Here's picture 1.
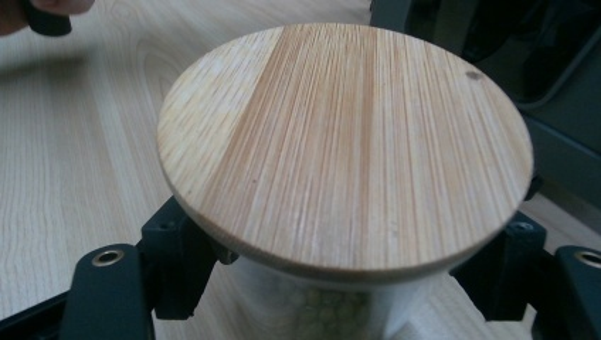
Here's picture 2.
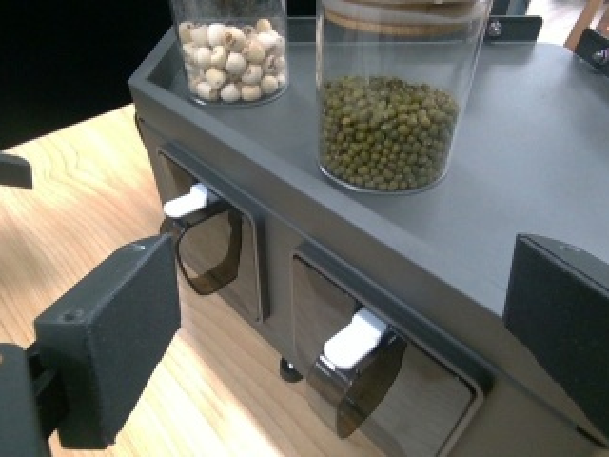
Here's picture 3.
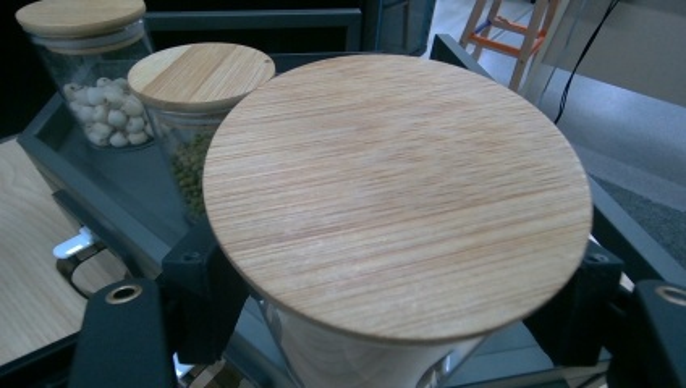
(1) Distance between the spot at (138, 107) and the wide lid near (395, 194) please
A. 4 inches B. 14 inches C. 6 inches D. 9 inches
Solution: D
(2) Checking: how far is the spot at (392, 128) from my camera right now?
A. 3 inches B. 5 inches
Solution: A
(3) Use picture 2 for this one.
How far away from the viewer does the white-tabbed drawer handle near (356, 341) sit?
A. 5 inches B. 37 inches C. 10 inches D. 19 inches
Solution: A
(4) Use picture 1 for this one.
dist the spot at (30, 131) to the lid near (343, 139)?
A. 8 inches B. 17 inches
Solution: A
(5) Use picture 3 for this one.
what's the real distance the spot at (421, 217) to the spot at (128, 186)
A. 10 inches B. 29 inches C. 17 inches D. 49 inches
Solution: A
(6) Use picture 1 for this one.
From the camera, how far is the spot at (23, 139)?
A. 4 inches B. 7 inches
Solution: B
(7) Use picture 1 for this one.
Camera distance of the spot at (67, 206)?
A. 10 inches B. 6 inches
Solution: B
